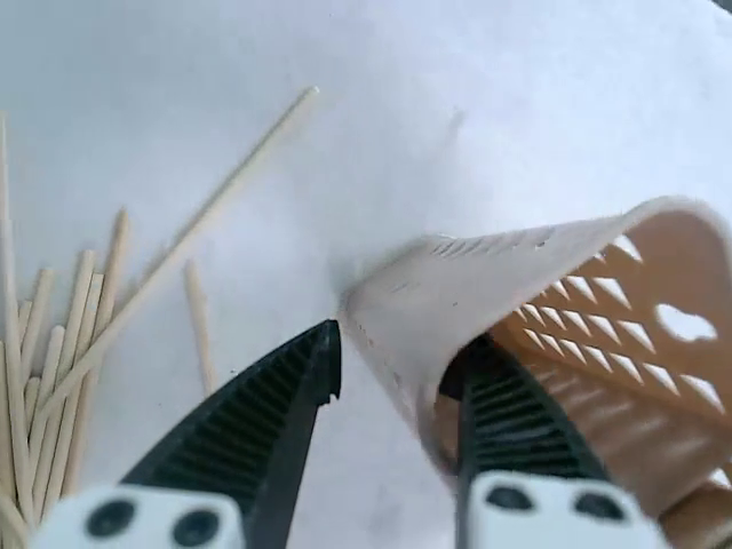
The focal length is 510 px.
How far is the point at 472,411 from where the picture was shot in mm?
100

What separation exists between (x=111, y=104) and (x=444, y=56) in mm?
163

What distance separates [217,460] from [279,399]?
20mm

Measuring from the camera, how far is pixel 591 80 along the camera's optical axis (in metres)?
0.282

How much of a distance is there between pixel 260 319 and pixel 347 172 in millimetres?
84

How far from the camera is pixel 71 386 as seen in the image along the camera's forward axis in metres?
0.230

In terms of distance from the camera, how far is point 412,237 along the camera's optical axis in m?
0.262

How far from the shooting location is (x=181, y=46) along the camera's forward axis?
243 mm

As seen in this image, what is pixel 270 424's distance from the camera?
9.7 cm

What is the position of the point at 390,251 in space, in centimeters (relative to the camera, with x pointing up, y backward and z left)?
(1.2, -25.9, -0.7)

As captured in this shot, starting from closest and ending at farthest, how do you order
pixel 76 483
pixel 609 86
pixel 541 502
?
pixel 541 502 → pixel 76 483 → pixel 609 86

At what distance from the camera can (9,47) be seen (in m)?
0.229

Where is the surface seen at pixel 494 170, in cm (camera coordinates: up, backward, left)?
(5.4, -27.1, -6.2)

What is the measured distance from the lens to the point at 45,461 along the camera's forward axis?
22.8cm

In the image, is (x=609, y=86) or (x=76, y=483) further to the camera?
(x=609, y=86)

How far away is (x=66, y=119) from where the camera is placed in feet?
0.764

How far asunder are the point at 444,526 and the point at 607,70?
0.847 ft

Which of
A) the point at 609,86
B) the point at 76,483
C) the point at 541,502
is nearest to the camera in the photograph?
the point at 541,502

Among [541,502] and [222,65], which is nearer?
[541,502]

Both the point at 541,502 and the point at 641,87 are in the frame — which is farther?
the point at 641,87

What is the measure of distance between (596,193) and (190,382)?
23.0 cm

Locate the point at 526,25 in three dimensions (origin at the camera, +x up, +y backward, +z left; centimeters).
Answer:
(13.3, -27.6, -8.0)

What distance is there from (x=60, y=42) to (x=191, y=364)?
0.158 meters
